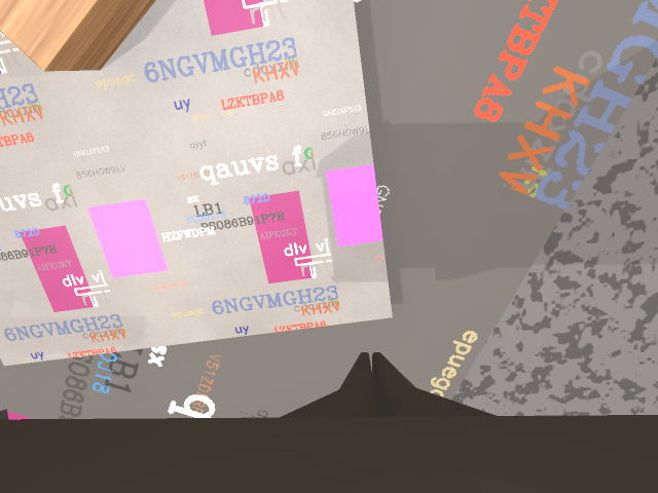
What's the straight-line gap from fingertip to the book at column 190, row 184? In mm, please.
=> 89
side-to-side offset of the point at column 142, row 405 from fingertips
In mm, please. Positive means right.
=> -99
In end-effector terms, how much left/right and up/down until the tool tip points at the point at column 352, row 244? In mm, please. Use signs: + is right and up.
=> (-4, 30)
Sideways move to line up with the point at column 653, row 259, please. In mm, please. Use signs: + is right.
=> 115
Homework: in the wrist camera image, how far above or below the gripper axis is the point at column 142, row 405? In mm, please. Positive means up.
=> -51
